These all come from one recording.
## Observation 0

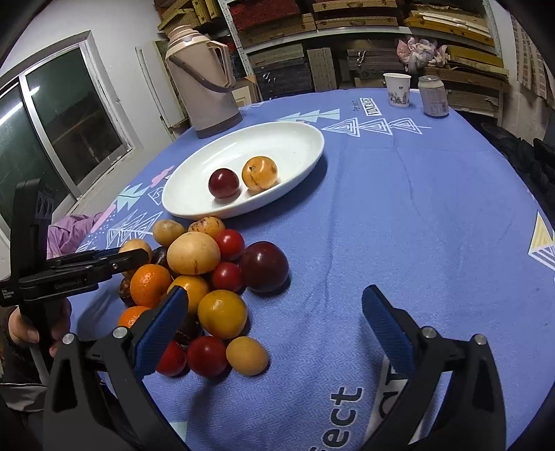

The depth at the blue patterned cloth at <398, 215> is 187 millimetres.
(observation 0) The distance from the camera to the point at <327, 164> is 284 millimetres.
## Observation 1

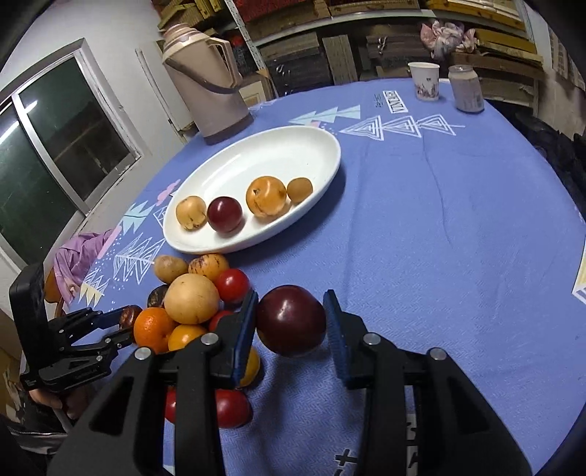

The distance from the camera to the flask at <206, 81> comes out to 414 millimetres.
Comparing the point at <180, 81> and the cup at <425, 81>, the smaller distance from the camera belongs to the cup at <425, 81>.
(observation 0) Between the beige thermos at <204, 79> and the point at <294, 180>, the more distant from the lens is the beige thermos at <204, 79>.
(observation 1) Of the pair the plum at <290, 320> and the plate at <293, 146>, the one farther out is the plate.
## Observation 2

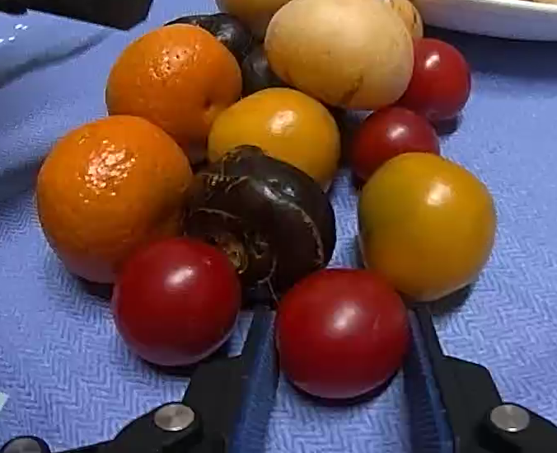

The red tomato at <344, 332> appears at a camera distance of 103 millimetres.
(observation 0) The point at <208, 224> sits 207 millimetres from the camera.
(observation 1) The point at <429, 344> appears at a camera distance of 117 millimetres.
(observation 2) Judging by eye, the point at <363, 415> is 116 millimetres from the camera.
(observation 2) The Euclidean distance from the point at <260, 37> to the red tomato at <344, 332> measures 146 millimetres.
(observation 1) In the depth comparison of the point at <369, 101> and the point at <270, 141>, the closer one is the point at <270, 141>.
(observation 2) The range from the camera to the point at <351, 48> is 133 millimetres.
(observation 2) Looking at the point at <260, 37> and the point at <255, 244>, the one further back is the point at <260, 37>.
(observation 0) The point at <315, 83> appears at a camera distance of 1206 millimetres.
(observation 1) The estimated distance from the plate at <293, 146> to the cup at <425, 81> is 334 millimetres.
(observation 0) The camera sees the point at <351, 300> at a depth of 145 millimetres.
